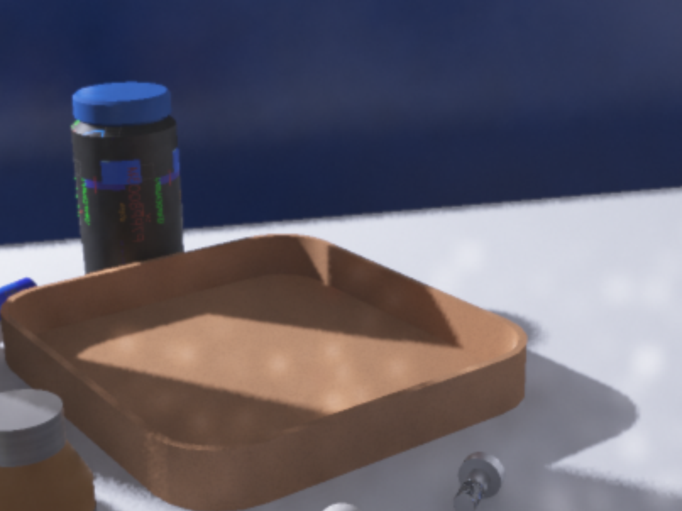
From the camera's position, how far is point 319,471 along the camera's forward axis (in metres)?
0.530

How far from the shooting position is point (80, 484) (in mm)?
400

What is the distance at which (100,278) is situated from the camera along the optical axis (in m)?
0.703

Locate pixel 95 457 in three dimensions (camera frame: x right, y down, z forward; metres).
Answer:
(-0.113, 0.093, 0.557)

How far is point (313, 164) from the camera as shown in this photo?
3.371 feet

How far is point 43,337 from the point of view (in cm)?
68.2

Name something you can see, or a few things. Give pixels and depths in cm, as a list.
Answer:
- jar (126, 175): 70.7 cm
- tray (259, 366): 64.2 cm
- bolt (478, 481): 50.5 cm

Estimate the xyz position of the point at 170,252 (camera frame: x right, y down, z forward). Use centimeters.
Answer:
(-10.4, -0.2, 73.6)

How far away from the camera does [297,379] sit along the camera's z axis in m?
0.625

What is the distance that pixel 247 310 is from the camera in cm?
71.6

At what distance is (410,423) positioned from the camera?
55.6 centimetres
